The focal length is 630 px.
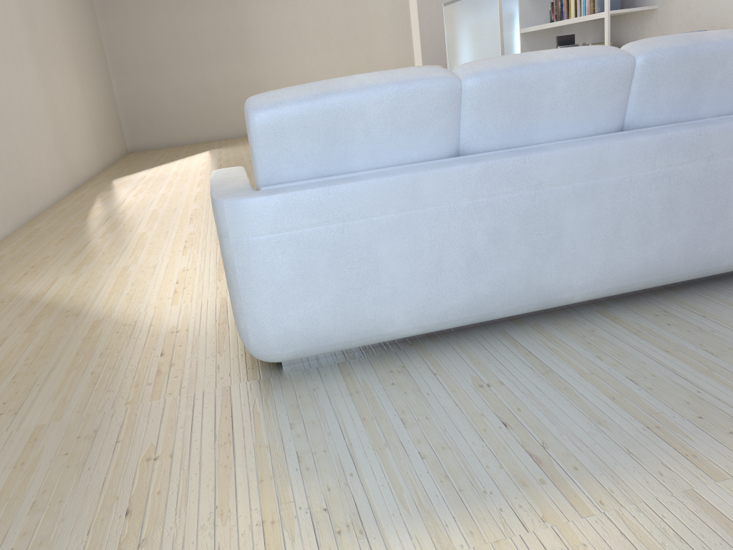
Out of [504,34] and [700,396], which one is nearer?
[700,396]

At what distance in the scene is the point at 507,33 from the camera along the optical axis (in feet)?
21.6

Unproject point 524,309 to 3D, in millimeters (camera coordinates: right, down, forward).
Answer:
(514, 111, 2067)

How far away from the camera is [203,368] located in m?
2.09

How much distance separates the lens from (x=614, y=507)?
4.06ft

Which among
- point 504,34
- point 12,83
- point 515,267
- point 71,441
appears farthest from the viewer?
point 504,34

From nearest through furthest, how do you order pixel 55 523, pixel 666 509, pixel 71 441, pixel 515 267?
pixel 666 509, pixel 55 523, pixel 71 441, pixel 515 267

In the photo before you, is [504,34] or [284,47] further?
[284,47]

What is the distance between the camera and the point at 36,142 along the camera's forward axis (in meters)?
6.01

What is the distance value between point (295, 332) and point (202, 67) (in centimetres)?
1047

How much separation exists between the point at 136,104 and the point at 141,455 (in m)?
10.7

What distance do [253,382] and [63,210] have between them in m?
4.62

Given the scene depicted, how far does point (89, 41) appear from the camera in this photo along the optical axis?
31.4ft

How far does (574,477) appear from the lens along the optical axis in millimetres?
1339

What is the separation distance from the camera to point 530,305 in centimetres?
206

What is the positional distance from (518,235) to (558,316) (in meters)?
0.37

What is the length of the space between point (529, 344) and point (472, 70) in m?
0.85

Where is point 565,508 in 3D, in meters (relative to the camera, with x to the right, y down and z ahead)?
(0.39, 0.46, 1.25)

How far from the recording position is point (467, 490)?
52.8 inches

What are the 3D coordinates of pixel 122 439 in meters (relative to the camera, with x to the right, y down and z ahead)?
(-0.66, 0.44, 1.72)

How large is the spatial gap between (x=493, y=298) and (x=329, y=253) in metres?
0.55

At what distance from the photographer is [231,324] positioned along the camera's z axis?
2.46m

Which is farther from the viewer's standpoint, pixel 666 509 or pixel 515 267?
pixel 515 267
